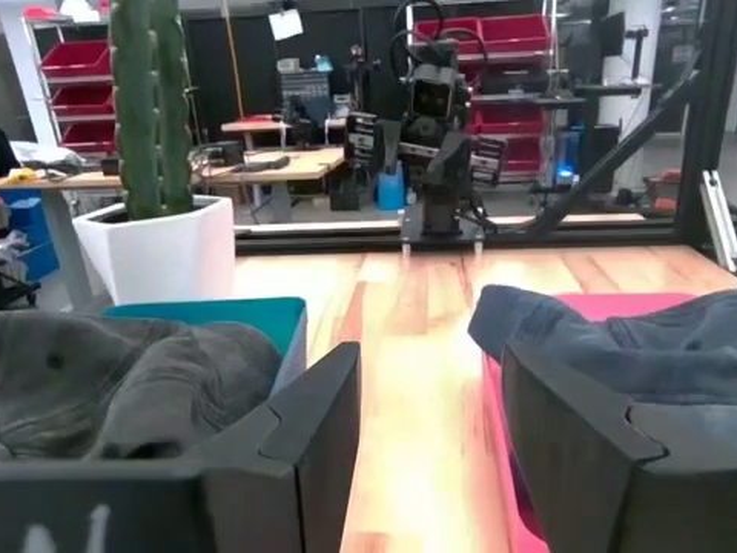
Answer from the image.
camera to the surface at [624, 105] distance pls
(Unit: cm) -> About 341.3 cm.
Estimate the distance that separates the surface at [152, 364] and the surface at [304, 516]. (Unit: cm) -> About 23.4 cm.
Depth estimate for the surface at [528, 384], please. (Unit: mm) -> About 88 mm.
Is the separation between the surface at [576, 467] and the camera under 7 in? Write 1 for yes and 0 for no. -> 1
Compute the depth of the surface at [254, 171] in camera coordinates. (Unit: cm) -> About 203.5 cm.
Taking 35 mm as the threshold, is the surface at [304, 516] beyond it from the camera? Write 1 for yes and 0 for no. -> 1
